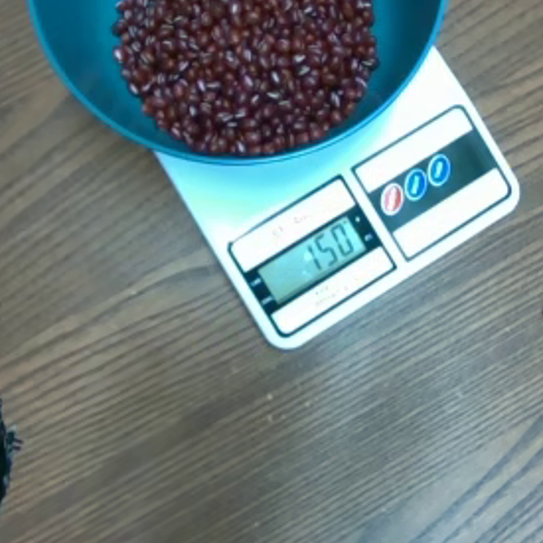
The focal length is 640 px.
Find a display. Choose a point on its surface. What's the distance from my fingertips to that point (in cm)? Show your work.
Where the fingertips would meet: at (314, 436), depth: about 9.5 cm
Display: at (332, 245), depth: about 32.3 cm
Ahead = object depth - fingertip depth = 32.3 - 9.5 = 22.8 cm
Right of the fingertips: about 0.7 cm
Down from the fingertips: about -1.6 cm
Distance = sqrt(ahead^2 + right^2 + down^2) = sqrt(22.8^2 + 0.7^2 + (-1.6)^2) = 22.9 cm
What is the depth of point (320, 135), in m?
0.292
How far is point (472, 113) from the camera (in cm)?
33.4
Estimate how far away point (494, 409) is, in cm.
33.2
